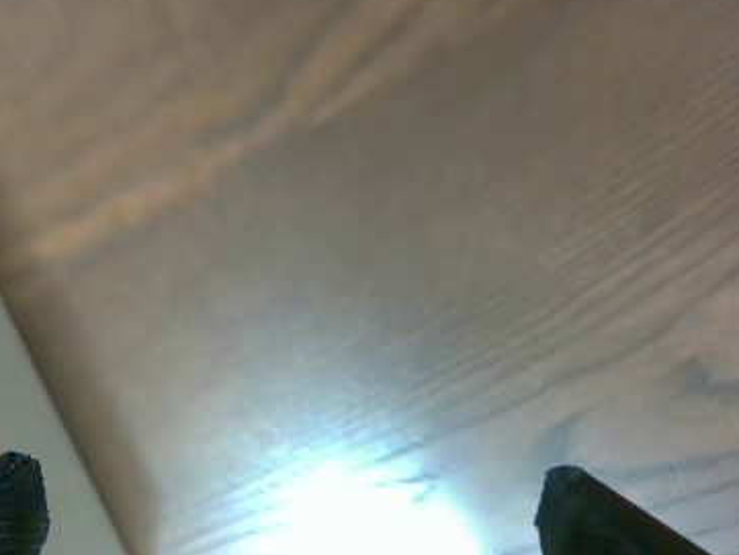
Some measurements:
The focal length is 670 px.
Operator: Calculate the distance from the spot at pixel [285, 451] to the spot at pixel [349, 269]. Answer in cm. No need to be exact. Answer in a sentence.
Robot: Measured in 3D, the distance from the spot at pixel [285, 451] to the spot at pixel [349, 269] is 10 centimetres.
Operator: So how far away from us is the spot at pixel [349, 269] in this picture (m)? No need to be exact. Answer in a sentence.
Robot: The distance from the camera to the spot at pixel [349, 269] is 0.32 metres.
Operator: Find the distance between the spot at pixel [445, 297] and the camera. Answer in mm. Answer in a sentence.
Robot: Seen from the camera, the spot at pixel [445, 297] lies at a depth of 320 millimetres.
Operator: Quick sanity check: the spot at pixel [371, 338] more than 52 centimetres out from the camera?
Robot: No
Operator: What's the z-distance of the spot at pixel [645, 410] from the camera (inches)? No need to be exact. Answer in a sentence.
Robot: The spot at pixel [645, 410] sits 13 inches from the camera.
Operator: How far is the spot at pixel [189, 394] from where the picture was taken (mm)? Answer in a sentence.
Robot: The depth of the spot at pixel [189, 394] is 325 millimetres.
